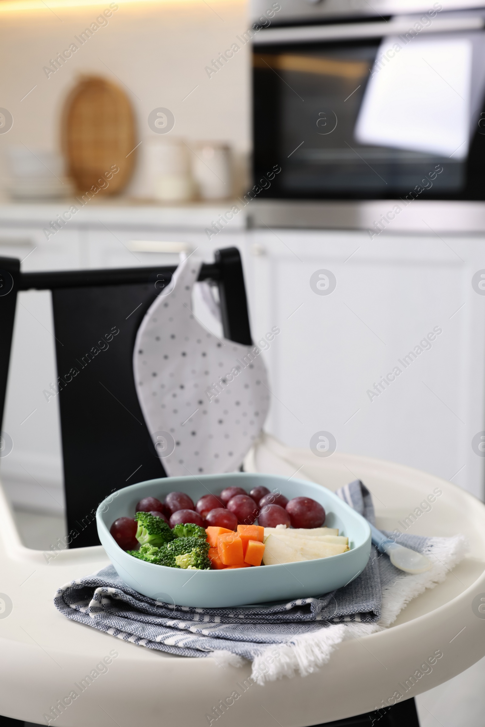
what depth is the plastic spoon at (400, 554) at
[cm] Around 84.0 cm
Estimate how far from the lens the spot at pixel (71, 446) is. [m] Around 1.139 m
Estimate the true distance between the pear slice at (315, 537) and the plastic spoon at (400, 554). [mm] Around 78 mm
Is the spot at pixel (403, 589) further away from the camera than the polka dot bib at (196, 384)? No
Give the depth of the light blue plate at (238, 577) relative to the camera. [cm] Around 75.3 cm
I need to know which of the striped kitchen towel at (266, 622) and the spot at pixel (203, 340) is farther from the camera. The spot at pixel (203, 340)
